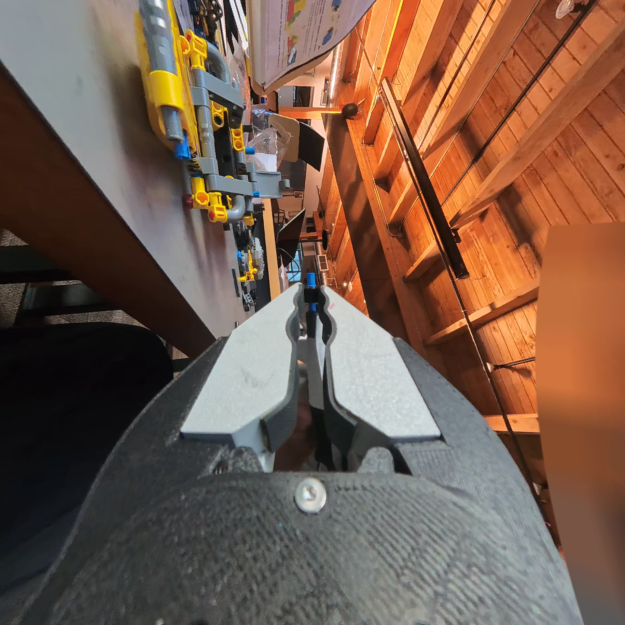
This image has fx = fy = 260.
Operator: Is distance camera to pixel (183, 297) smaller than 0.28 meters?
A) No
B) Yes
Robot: B
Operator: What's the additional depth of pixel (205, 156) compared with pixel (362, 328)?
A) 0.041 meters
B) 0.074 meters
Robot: A
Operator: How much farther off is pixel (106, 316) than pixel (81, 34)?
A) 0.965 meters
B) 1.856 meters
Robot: A
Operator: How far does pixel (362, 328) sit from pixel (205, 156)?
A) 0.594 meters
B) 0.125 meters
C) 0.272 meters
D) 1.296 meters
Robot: B
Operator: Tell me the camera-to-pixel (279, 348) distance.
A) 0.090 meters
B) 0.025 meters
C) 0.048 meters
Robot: A
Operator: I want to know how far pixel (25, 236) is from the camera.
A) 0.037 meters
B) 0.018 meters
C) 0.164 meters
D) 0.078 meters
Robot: D
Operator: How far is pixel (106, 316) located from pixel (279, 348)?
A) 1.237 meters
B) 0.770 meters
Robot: A
